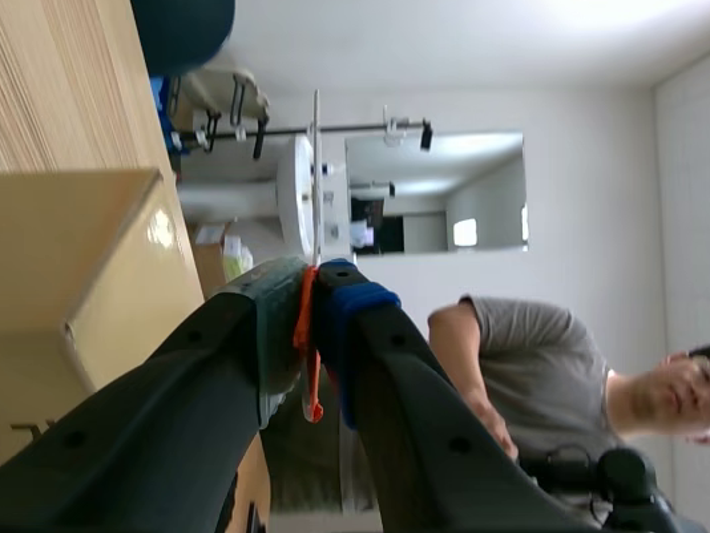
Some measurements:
Q1. How far away from the viewer does point (658,339) sit?
A1. I'd say 2.56m.

Q2. How far away from the viewer does point (400,271) sit?
A2. I'd say 2.65m.

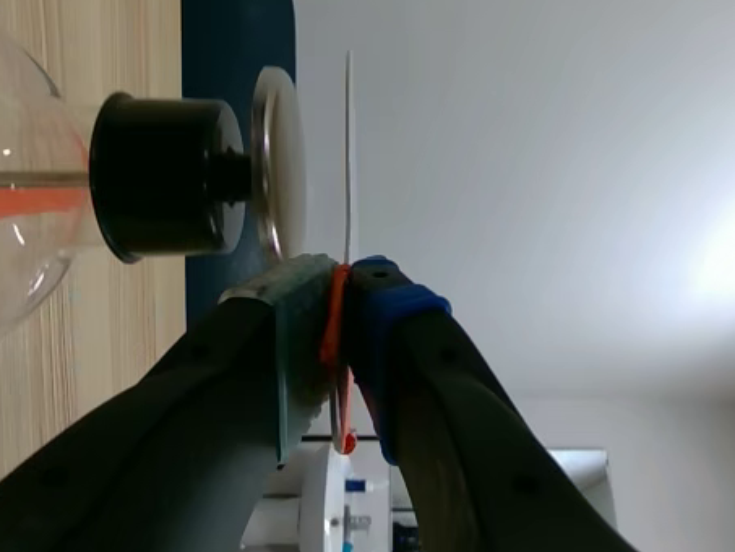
Q3. How far away from the viewer does point (703,523) sit?
A3. I'd say 2.40m.

Q4. How far away from the viewer does the metal top plate seen at (281,168) sit?
A4. I'd say 0.15m.

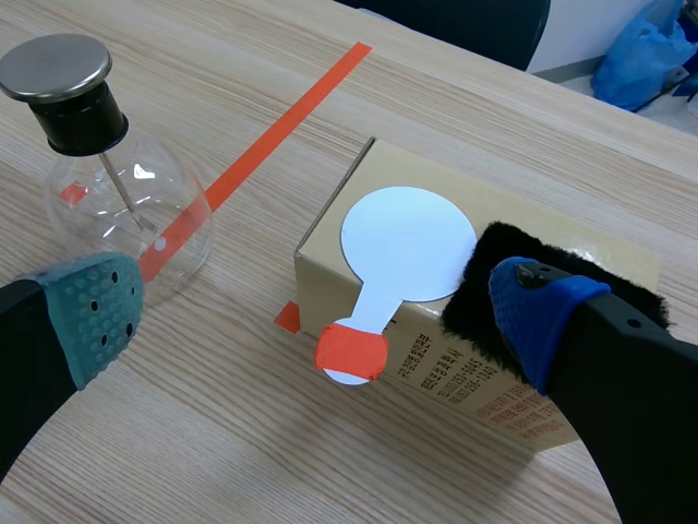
Q5. How far away from the viewer does the fur seen at (480,286) sit?
A5. I'd say 0.21m.

Q6. How far away from the viewer does point (398,391) sit?
A6. I'd say 0.29m.

